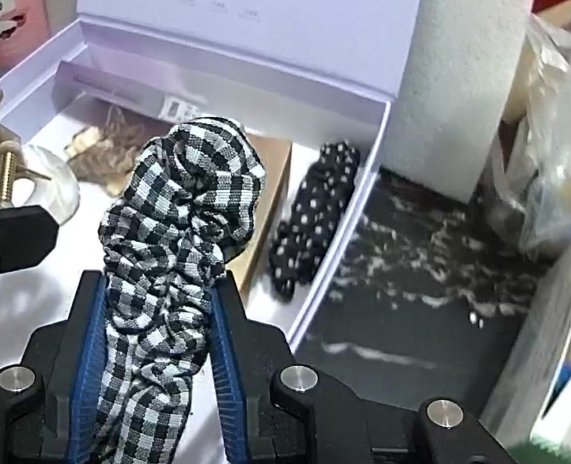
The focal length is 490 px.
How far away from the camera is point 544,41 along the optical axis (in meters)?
0.177

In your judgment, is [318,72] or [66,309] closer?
[66,309]

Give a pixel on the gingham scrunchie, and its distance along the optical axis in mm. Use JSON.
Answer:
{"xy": [168, 242], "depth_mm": 111}

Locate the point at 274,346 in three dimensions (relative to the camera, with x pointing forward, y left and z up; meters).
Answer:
(0.094, 0.002, -0.022)

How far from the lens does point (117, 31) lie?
0.942 ft

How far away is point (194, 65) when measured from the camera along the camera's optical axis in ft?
0.939

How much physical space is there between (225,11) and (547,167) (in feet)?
0.633

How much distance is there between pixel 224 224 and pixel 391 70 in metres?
0.170

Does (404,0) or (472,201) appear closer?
(404,0)

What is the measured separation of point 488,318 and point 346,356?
0.271ft

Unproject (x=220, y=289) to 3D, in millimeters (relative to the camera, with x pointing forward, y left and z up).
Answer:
(111, 15, -13)

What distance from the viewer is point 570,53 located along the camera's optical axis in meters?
0.166

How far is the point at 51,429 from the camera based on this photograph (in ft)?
0.213

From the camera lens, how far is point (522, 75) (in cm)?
22.9

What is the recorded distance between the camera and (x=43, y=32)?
13.02 inches

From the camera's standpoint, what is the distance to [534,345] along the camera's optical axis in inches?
7.98

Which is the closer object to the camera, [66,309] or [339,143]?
[66,309]

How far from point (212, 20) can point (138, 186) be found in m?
0.189
